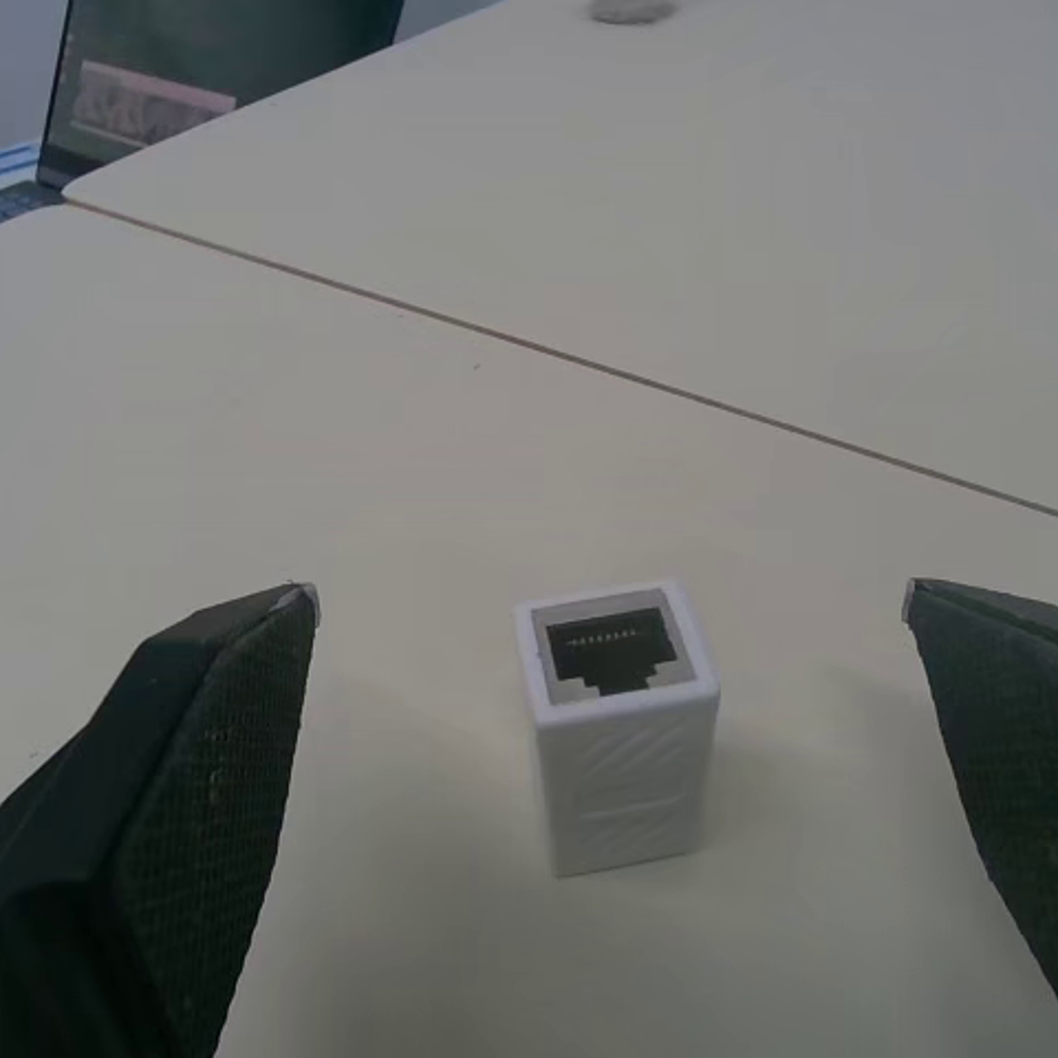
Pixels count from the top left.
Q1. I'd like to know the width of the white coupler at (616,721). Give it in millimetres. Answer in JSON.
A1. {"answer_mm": 20}

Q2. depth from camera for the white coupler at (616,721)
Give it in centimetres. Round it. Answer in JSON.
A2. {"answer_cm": 9}

